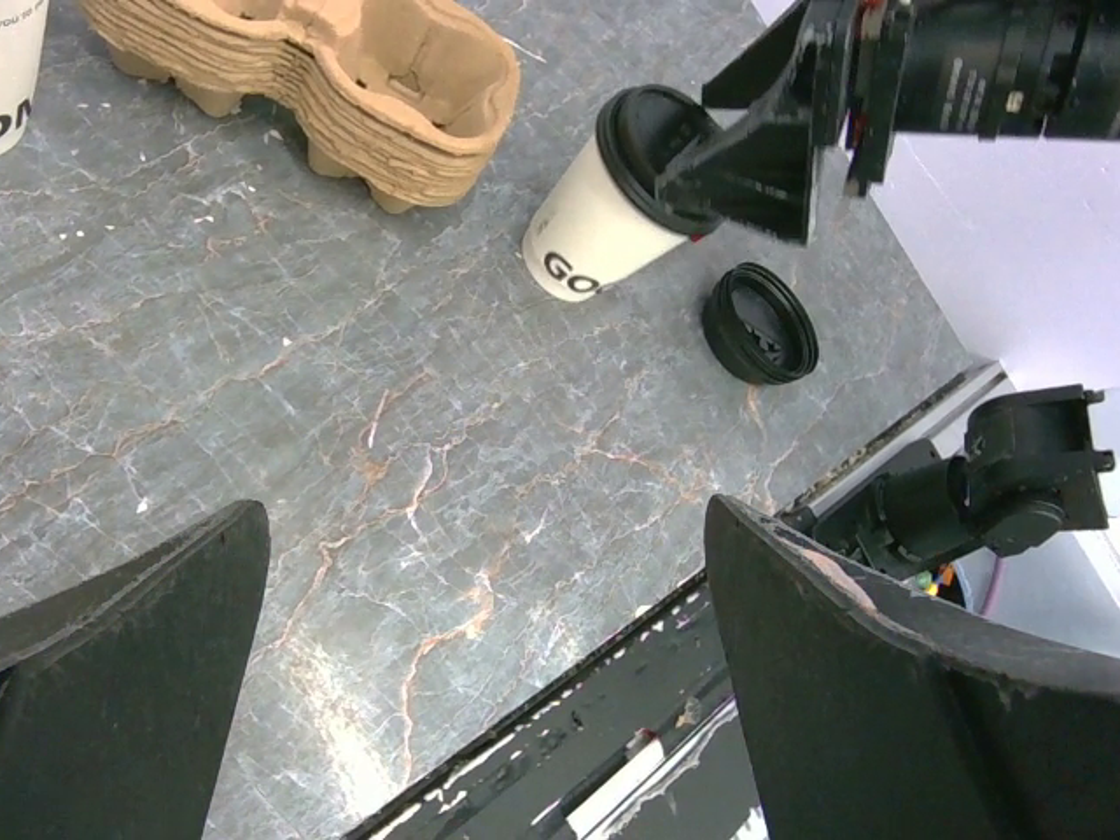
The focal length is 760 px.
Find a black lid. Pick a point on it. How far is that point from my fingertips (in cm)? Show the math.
Where the fingertips would meet: pixel (483, 517), depth ≈ 14.9 cm
Black lid: pixel (756, 322), depth ≈ 54.8 cm
Forward = object depth - fingertip depth = 54.8 - 14.9 = 39.9 cm
Right of the fingertips ≈ 19.3 cm
Down from the fingertips ≈ -9.1 cm
Total distance = sqrt(forward^2 + right^2 + down^2) = sqrt(39.9^2 + 19.3^2 + (-9.1)^2) = 45.2 cm
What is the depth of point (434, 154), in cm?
36.9
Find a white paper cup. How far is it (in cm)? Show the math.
Pixel: (602, 228)
Edge pixels: (570, 165), (687, 239)
Size in the image = sqrt((687 - 570)^2 + (239 - 165)^2) = 138 px
Physical size ≈ 7.6 cm
Depth = focal length * physical size / size in the image = 760 * 7.6 / 138 = 41.9 cm
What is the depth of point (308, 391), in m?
0.375
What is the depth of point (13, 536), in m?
0.292
